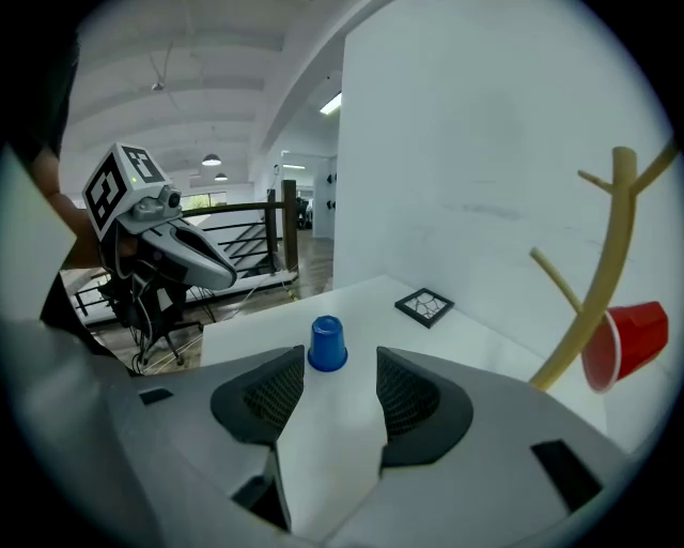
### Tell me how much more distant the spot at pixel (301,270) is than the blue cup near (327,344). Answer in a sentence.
The range offset of the spot at pixel (301,270) beyond the blue cup near (327,344) is 231.6 centimeters.

